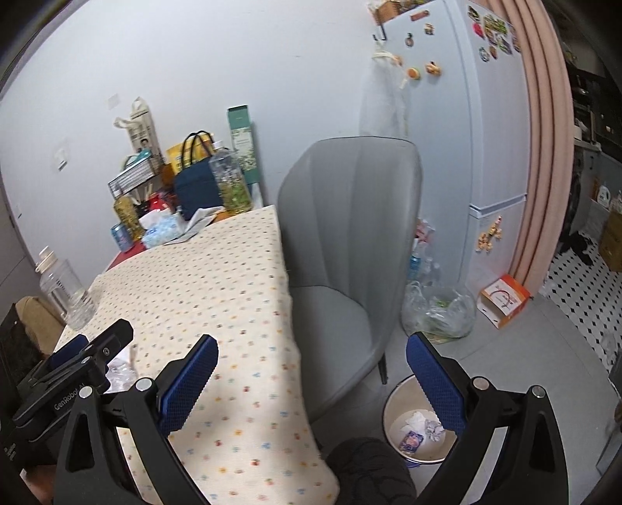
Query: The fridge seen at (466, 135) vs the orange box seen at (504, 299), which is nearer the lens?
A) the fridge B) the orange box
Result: A
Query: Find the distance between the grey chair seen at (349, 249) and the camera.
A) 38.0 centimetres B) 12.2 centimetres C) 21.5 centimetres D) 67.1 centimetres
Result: D
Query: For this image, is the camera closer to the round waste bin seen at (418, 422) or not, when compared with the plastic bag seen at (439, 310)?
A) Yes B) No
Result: A
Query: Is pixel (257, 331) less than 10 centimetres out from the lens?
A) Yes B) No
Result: B
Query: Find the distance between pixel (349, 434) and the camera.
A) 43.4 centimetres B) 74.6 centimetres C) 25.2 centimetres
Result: B
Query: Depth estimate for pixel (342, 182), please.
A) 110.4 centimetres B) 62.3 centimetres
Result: B
